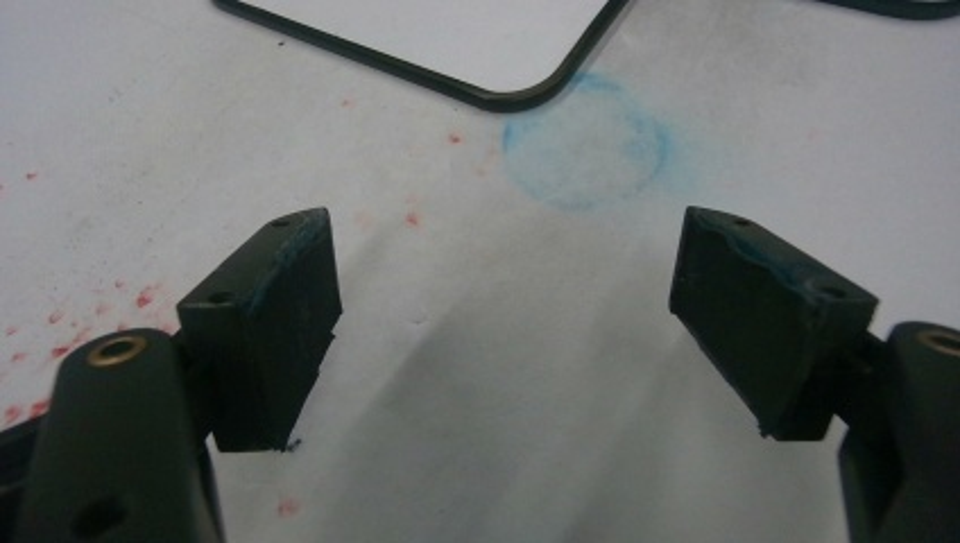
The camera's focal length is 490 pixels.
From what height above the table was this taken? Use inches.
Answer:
4.3
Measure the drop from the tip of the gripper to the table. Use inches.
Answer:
0.6
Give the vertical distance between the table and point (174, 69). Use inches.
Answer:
0.0
